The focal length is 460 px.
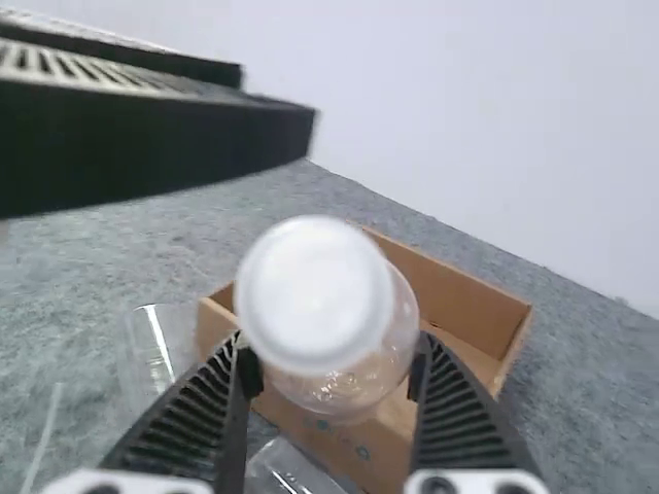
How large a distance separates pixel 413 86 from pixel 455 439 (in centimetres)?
53.5

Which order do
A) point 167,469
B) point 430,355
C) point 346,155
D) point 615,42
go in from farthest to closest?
point 346,155, point 615,42, point 430,355, point 167,469

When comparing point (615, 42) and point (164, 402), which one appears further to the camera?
point (615, 42)

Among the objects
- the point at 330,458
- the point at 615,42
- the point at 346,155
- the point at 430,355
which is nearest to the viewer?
the point at 430,355

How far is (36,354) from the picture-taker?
0.292m

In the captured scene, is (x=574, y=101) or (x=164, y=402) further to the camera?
(x=574, y=101)

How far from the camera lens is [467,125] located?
1.785ft

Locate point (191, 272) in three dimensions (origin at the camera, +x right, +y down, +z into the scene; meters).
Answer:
(-0.126, 0.020, 0.396)

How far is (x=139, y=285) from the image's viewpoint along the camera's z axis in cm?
36.9

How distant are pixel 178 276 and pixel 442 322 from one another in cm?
22.3

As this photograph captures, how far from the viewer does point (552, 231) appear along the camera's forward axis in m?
0.533

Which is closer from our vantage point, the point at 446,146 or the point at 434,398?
the point at 434,398

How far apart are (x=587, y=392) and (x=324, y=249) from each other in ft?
1.122

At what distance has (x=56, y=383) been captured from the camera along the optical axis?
0.276m

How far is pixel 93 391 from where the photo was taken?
0.274 metres

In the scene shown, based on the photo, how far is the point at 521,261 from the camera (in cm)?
52.3

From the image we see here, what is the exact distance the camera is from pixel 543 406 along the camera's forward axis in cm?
33.7

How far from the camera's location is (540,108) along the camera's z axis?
1.617 feet

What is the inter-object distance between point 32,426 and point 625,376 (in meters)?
0.421

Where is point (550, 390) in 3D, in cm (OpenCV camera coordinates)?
(16.0, 10.8, 35.3)

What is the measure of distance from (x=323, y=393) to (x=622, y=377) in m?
0.361

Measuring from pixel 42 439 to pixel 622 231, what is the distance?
1.743ft

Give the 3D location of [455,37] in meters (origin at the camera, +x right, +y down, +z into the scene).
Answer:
(0.129, -0.233, 0.515)
